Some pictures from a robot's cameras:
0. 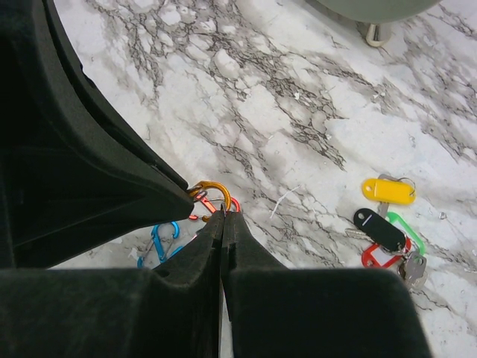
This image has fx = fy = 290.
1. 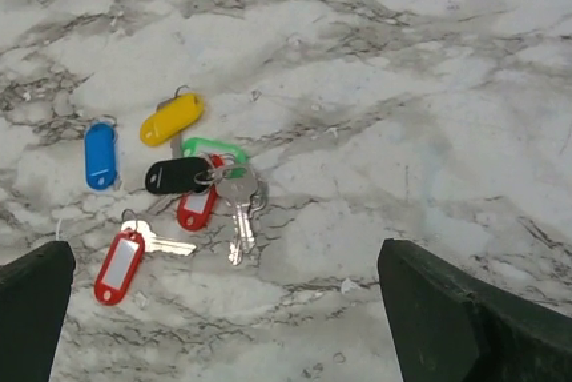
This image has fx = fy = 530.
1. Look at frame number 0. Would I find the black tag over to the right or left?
right
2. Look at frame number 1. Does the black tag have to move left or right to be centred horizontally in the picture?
right
